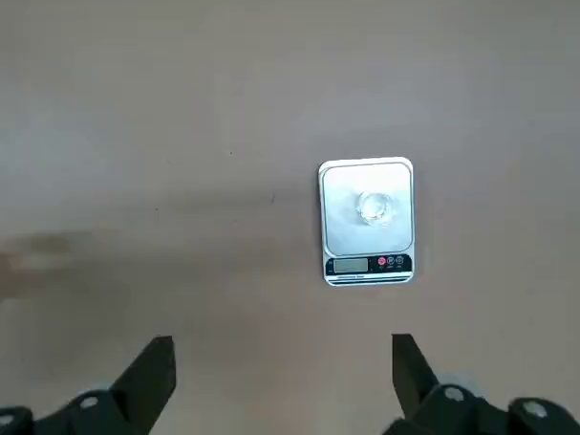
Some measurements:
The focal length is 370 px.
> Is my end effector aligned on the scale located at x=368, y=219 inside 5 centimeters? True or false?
False
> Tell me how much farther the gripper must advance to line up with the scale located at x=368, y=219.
41.8 centimeters
